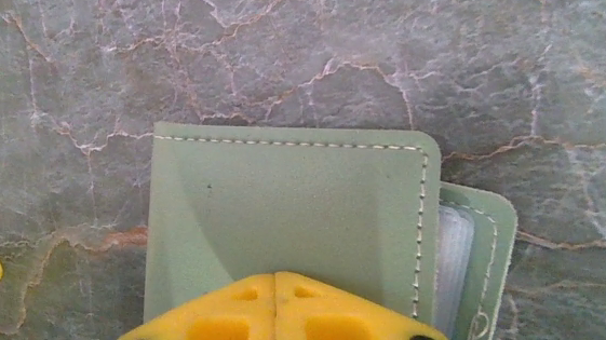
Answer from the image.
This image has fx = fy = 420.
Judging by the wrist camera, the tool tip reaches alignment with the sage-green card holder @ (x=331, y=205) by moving up.
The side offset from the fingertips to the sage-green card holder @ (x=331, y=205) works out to 1.0 centimetres to the right.
